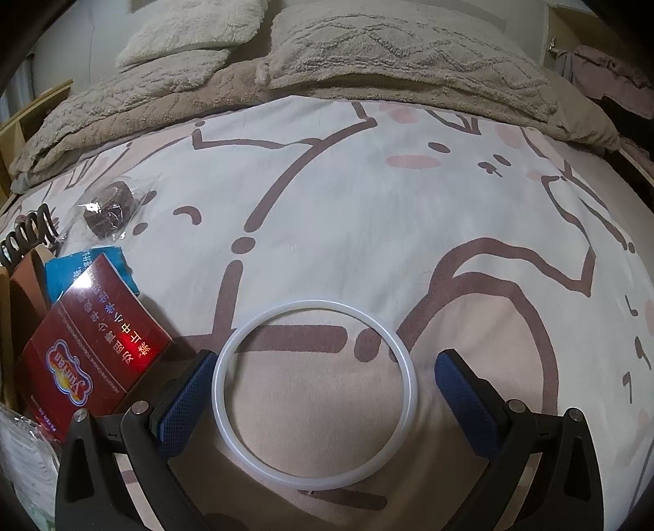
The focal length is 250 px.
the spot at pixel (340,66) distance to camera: 0.307 m.
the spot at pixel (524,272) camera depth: 0.115 m.
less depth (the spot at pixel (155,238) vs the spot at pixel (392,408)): The spot at pixel (392,408).
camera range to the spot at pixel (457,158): 0.192 m.
